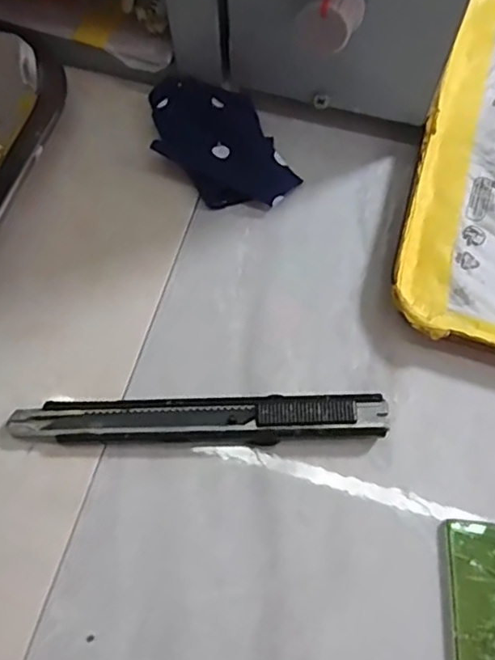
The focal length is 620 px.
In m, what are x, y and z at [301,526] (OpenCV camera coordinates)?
(0.019, 0.068, 0.220)

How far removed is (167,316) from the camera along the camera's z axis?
249 millimetres

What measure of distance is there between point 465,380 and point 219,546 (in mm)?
109

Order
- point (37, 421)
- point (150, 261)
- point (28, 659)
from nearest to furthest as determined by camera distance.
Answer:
point (28, 659) → point (37, 421) → point (150, 261)

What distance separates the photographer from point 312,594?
214 millimetres

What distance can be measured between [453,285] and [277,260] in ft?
0.234

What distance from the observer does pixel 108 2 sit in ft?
0.898

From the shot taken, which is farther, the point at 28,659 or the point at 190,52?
the point at 190,52

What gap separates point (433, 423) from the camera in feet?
0.759

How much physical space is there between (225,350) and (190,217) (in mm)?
62

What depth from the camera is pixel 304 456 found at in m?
0.227

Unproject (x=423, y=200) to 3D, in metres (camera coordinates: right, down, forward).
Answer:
(0.075, -0.055, 0.259)

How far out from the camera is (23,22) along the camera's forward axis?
0.275 m

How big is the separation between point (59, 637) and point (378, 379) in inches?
5.52

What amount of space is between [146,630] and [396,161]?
20.8cm

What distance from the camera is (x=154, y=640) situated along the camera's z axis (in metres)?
0.209

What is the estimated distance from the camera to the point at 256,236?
26.0 centimetres

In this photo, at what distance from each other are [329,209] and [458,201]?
0.054 meters

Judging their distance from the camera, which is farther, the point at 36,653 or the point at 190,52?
the point at 190,52

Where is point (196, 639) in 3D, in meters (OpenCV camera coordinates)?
(-0.017, 0.100, 0.209)

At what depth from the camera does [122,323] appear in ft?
0.809

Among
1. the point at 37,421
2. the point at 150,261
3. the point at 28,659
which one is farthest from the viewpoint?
the point at 150,261

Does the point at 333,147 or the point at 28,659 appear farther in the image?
the point at 333,147
